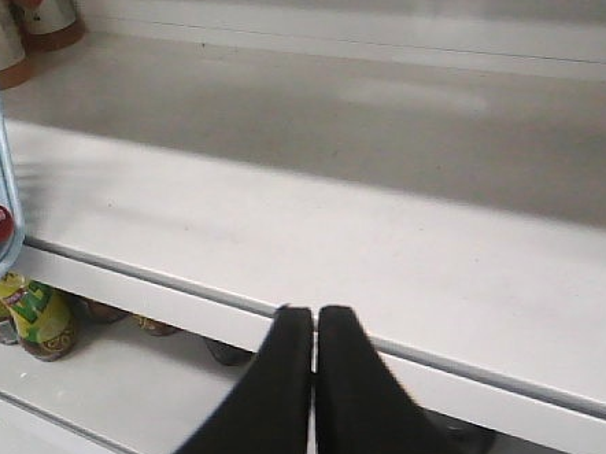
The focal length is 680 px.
Question: How far off is pixel column 547, row 63 from whoever took this picture in cm? No need to be exact. Reply in plain English.
Answer: 60 centimeters, roughly.

Question: Of pixel column 580, row 257 and pixel column 121, row 195, is the latter farther from the camera?
Answer: Yes

Question: Measure how far pixel column 523, row 157 and pixel column 19, row 205 are from each other. (in cm) No need to be exact. Reply in plain English.
Answer: About 38 centimeters apart.

Question: I want to know how far pixel column 19, row 205 is from the camera. (in cm) No need to be exact. Reply in plain English.
Answer: Close to 50 centimeters.

Question: Is pixel column 195, row 237 out past 21 centimeters from the camera?
Answer: Yes

Question: Check whether the distance from the camera to pixel column 523, row 157 is below 100 centimeters.
Answer: Yes

